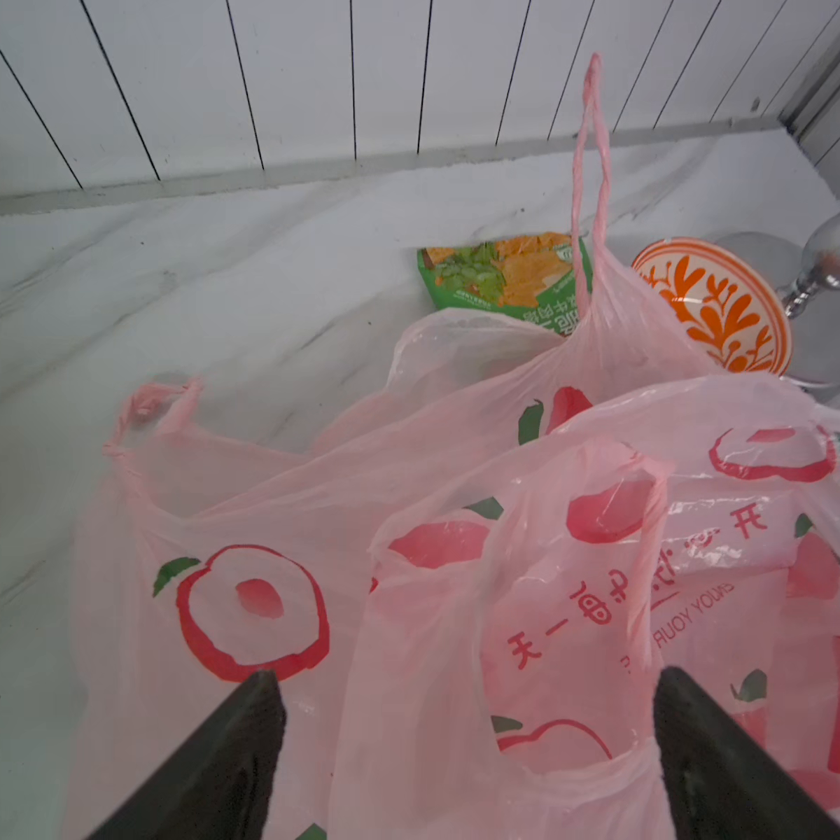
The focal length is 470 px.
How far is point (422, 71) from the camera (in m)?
0.369
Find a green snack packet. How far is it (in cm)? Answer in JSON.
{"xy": [513, 275], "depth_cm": 32.2}
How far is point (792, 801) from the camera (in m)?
0.059
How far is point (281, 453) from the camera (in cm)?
27.0
